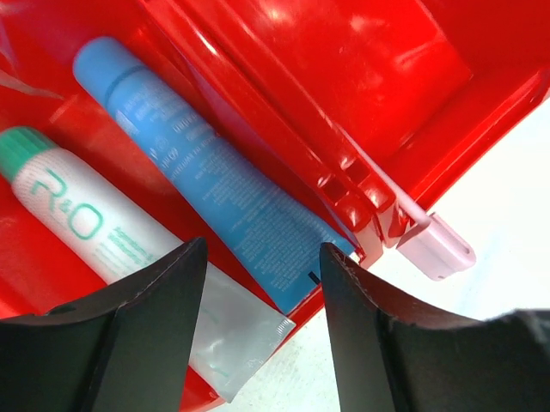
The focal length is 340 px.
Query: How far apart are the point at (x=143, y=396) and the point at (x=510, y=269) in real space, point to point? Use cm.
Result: Roughly 23.4 cm in a straight line.
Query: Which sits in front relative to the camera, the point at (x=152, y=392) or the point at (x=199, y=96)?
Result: Closer: the point at (x=152, y=392)
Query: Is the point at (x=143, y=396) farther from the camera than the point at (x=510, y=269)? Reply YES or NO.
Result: NO
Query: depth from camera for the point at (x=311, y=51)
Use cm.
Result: Depth: 18.2 cm.
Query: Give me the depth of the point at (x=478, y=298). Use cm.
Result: Maybe 22.1 cm.
